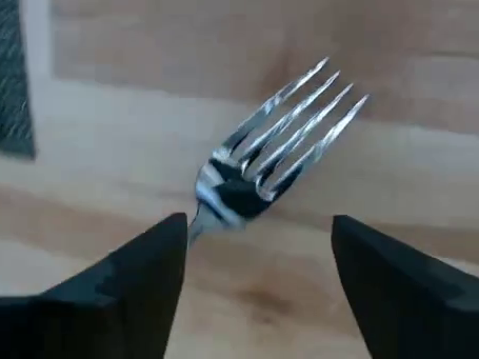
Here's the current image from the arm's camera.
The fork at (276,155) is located 1.2 in from the end effector's fingertips.
